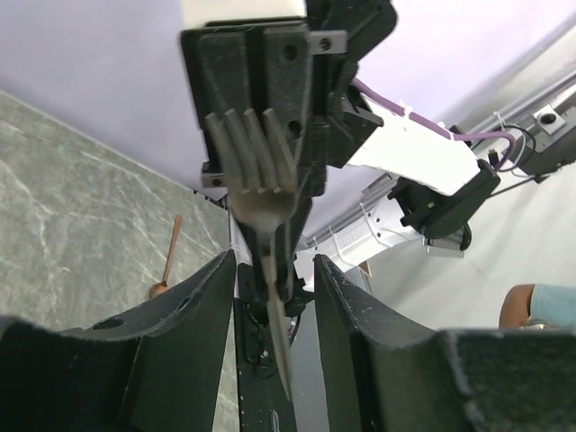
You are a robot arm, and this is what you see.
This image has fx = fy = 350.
How far is the fork located at (259,180) from where the picture was taken? (Unit: centimeters) Answer: 16.0 cm
Distance of the brown wooden spoon located at (169,261) from the lens? (Unit: centimeters) Answer: 58.6 cm
How far away does point (104,127) sit from the point where this was shot? (Unit: centimeters) Answer: 64.8 cm
Find the depth of point (519,313). (Unit: centimeters) Answer: 100.9 cm
Quick one: depth of point (356,56)? (Unit: centimeters) Answer: 25.8 cm
How far away from the viewer does point (411,328) sit? (Unit: centimeters) Answer: 7.3 cm
Give the depth of point (222,58) relative to the camera. (Unit: centimeters) Answer: 15.5 cm
Estimate the distance between the camera and point (176,391). (Unit: centimeters) Answer: 7.5 cm
